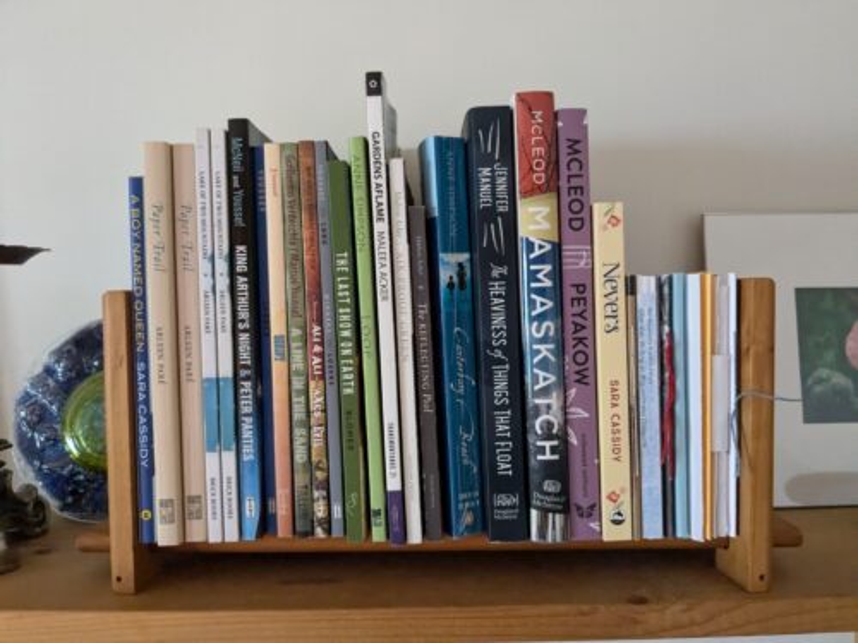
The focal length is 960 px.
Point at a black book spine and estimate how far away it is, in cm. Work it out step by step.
Pixel: (496, 319)
Edges: (489, 107), (507, 539)
Apparent size = √((507 - 489)² + (539 - 107)²) = 432 px
True size ≈ 23.0 cm
Distance from the camera = focal length · true size / apparent size = 960 · 23.0 / 432 = 51.1 cm
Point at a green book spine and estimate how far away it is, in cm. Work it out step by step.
Pixel: (369, 338)
Edges: (359, 136), (380, 540)
Apparent size = √((380 - 359)² + (540 - 136)²) = 405 px
True size ≈ 21.6 cm
Distance from the camera = focal length · true size / apparent size = 960 · 21.6 / 405 = 51.2 cm
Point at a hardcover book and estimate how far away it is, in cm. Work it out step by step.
Pixel: (386, 292)
Edges: (376, 72), (397, 542)
Apparent size = √((397 - 376)² + (542 - 72)²) = 470 px
True size ≈ 25.0 cm
Distance from the camera = focal length · true size / apparent size = 960 · 25.0 / 470 = 51.1 cm
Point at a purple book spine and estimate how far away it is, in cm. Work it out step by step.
Pixel: (579, 323)
Edges: (572, 110), (586, 539)
Apparent size = √((586 - 572)² + (539 - 110)²) = 429 px
True size ≈ 22.7 cm
Distance from the camera = focal length · true size / apparent size = 960 · 22.7 / 429 = 50.8 cm
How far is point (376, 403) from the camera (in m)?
0.51
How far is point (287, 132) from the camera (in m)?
0.66
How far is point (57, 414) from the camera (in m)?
0.61
